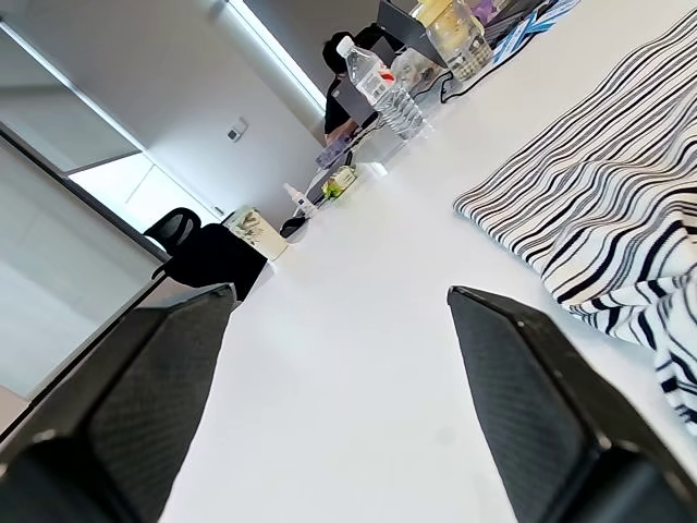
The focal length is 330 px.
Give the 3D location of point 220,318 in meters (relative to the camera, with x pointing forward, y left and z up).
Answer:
(0.092, 0.037, -0.011)

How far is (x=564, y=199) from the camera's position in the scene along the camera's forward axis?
21.8cm

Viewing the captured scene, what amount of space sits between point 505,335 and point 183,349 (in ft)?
0.225

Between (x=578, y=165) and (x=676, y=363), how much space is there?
168 millimetres

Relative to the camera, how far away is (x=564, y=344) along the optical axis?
0.062 metres

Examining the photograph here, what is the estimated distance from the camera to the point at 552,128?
0.963 feet

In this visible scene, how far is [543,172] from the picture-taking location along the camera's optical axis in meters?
0.258

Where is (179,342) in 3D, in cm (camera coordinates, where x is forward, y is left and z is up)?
(7.1, 3.7, -1.3)

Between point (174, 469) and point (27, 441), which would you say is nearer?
point (27, 441)

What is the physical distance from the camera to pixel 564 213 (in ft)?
0.689

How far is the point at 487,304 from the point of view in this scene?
7.7cm

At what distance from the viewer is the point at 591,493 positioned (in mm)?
49

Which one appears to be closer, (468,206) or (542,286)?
(542,286)

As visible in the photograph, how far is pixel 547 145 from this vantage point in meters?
0.283

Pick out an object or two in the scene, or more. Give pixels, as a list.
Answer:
- water bottle [377,77]

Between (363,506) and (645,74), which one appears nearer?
(363,506)

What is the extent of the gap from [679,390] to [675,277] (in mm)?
41

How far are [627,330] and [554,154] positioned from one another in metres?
0.187
